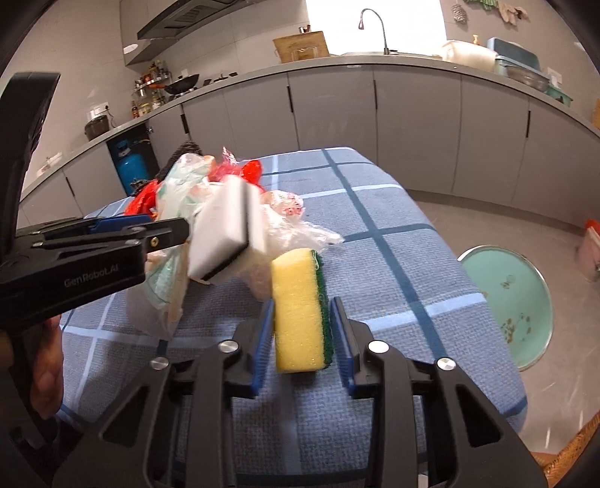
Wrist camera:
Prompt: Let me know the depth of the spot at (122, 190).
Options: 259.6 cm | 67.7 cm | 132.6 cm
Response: 132.6 cm

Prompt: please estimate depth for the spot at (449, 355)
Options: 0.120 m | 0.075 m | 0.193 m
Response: 0.120 m

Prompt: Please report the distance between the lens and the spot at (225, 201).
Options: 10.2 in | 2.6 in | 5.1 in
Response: 5.1 in

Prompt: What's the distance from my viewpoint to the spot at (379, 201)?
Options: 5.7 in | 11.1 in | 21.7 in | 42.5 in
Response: 11.1 in

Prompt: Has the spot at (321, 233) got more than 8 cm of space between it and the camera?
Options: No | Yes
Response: Yes

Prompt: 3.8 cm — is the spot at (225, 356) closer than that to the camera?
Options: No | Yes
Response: No

